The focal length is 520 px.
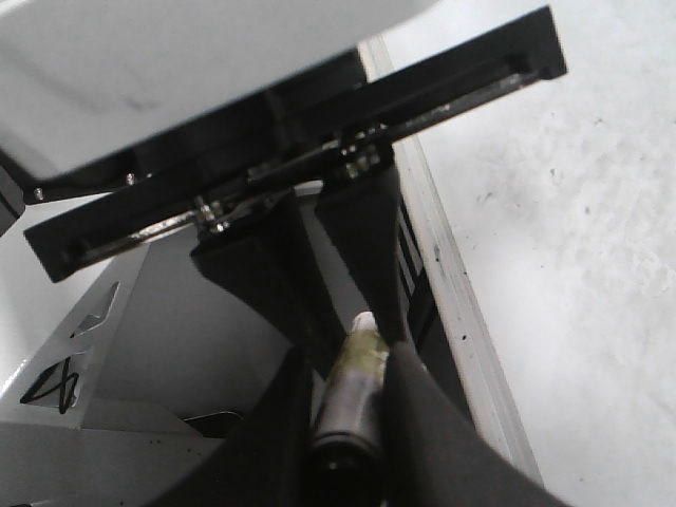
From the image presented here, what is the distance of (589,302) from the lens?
0.671 feet

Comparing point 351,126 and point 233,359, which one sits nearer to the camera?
point 351,126

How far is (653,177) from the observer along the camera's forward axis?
0.20m

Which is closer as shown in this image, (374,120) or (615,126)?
(374,120)

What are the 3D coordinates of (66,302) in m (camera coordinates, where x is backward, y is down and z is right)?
(-0.425, 0.049, -0.225)

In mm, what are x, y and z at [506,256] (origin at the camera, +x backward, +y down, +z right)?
(-238, 6, 75)

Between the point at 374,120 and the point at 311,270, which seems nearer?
the point at 374,120

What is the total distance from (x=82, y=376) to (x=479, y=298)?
0.40 m

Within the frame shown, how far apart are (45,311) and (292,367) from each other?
0.40 m

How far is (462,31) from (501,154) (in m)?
0.09

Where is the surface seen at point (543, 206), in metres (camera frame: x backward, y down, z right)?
(-0.230, -0.016, 0.089)

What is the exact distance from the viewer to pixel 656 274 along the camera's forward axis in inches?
7.45

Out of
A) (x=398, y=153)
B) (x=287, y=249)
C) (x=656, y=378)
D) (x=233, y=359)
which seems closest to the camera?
(x=287, y=249)

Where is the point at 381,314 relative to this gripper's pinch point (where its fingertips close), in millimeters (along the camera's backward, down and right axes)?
(-31, -11, 11)

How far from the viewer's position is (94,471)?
0.51m

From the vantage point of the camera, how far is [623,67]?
217 millimetres

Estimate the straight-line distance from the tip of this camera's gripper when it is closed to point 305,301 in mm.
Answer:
41

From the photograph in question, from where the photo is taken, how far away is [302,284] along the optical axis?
0.16 metres

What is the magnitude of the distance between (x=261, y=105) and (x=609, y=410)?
0.17 metres

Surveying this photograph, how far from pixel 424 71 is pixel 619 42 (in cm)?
14.4

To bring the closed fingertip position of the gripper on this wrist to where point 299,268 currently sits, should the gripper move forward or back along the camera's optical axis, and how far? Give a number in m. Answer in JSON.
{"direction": "forward", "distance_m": 0.042}

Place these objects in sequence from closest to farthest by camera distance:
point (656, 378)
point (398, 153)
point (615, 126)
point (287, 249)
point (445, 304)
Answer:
point (287, 249) → point (656, 378) → point (615, 126) → point (445, 304) → point (398, 153)

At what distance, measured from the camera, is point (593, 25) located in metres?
0.23

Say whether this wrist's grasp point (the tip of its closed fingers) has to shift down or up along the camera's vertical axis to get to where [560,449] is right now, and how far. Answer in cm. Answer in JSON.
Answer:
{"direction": "down", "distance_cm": 4.7}

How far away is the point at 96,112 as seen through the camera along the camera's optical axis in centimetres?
7.7

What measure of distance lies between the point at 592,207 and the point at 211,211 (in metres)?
0.16

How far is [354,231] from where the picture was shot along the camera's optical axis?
0.444 ft
